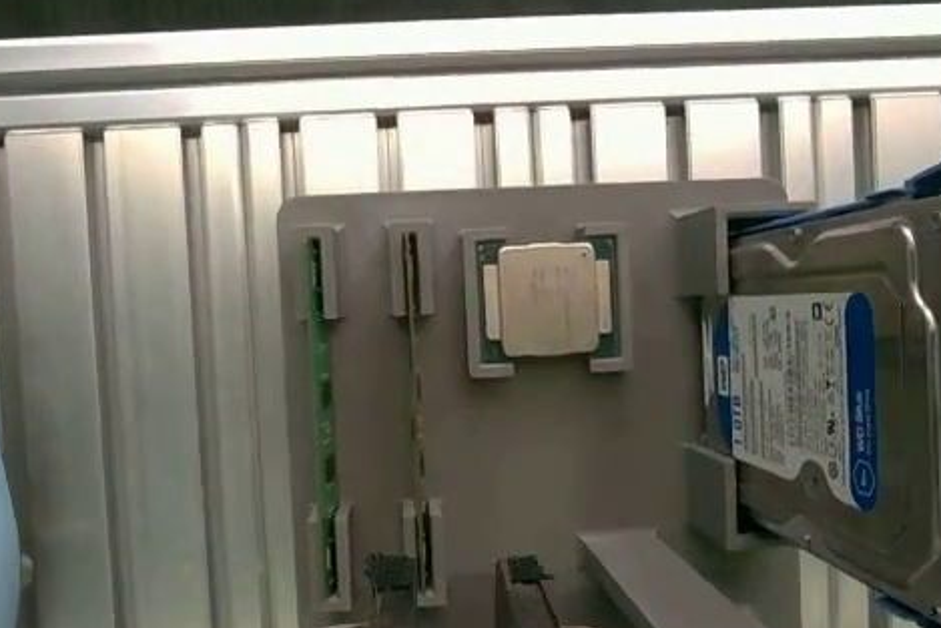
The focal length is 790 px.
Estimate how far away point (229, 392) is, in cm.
32.4
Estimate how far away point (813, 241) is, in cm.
23.2
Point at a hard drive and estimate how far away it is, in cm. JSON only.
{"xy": [877, 424], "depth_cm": 20.4}
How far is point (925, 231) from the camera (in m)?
0.184
